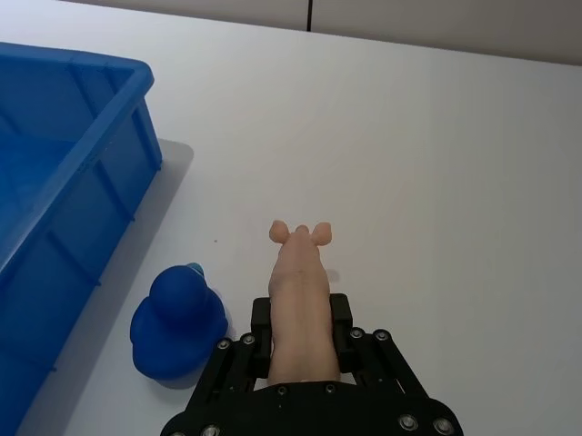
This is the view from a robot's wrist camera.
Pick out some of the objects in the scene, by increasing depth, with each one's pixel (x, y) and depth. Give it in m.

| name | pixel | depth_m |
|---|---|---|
| blue rubber duck | [176, 328] | 0.161 |
| blue plastic bin | [80, 153] | 0.176 |

